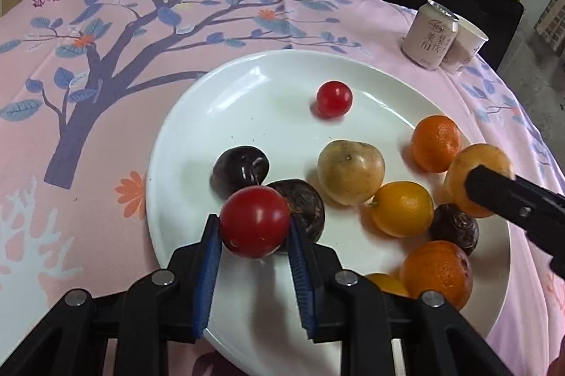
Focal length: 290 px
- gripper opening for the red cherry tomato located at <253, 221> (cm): 3
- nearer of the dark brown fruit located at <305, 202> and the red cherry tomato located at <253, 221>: red cherry tomato
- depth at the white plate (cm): 22
